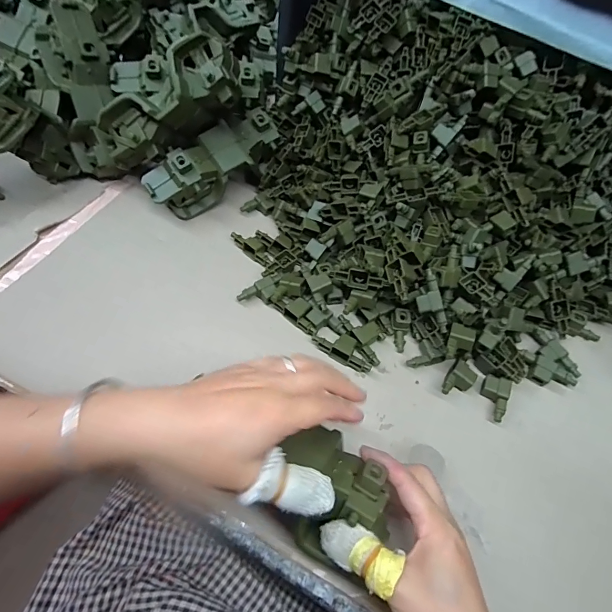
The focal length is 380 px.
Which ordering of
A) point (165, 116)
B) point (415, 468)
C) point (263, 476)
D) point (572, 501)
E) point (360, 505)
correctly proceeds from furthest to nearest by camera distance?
point (165, 116) → point (572, 501) → point (415, 468) → point (360, 505) → point (263, 476)

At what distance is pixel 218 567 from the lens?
1.473 feet

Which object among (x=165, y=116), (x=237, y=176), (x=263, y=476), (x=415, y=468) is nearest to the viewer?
(x=263, y=476)

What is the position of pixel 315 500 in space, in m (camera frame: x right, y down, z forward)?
(0.006, 0.122, 0.239)

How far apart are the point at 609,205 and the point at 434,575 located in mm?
463

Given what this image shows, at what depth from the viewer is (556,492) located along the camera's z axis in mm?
360

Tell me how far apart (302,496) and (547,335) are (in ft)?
1.152

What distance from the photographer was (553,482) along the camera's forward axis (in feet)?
1.194

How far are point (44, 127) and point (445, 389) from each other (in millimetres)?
578

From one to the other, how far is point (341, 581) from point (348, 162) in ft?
1.524

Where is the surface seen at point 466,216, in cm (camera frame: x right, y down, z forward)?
(19.1, -10.7, 45.7)

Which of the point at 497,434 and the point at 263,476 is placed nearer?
the point at 263,476

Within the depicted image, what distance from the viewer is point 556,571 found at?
1.095 ft

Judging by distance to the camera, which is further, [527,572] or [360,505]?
[527,572]

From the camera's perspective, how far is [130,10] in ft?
1.668

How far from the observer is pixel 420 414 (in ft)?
1.279

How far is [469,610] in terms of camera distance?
9.00 inches

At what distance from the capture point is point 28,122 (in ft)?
1.468

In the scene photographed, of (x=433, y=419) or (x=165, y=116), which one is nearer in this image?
(x=433, y=419)

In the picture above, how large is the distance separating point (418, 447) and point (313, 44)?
1.686 feet

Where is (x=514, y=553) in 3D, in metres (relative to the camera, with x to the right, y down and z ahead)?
(0.182, 0.216, 0.334)

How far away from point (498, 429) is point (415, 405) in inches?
3.36

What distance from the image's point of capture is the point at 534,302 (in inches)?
17.35
